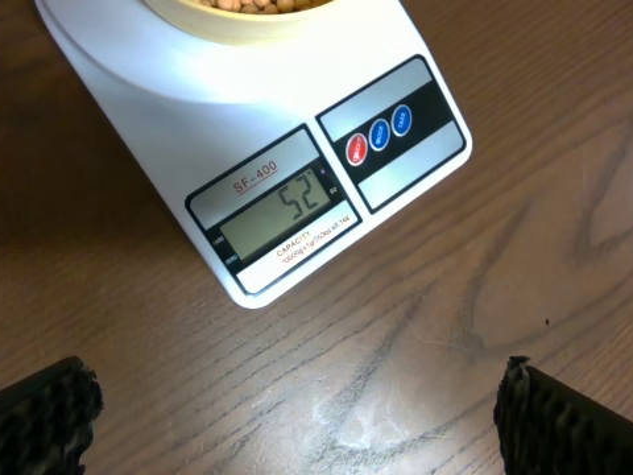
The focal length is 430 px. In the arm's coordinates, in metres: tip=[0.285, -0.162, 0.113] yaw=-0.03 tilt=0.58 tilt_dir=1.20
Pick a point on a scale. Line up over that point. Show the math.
Scale: at (293, 133)
Going straight down, the gripper lands at: (247, 327)
Error right in the picture ≈ 0.017 m
Error up in the picture ≈ 0.091 m
Picture right, in the arm's axes = (cos(yaw), sin(yaw)) = (cos(-0.03), sin(-0.03)) = (1.000, -0.030)
Picture up, in the arm's axes = (-sin(yaw), cos(yaw)) = (0.030, 1.000)
Move = error right * picture right + error up * picture up = 0.017 * (1.000, -0.030) + 0.091 * (0.030, 1.000) = (0.020, 0.090) m
Target = tip + move = (0.285, -0.162) + (0.020, 0.090) = (0.305, -0.072) m
Distance to move = sqrt(0.020^2 + 0.090^2) = 0.092 m
Lined up before moving (within 0.02 m)? 0.092 >= 0.02, so no
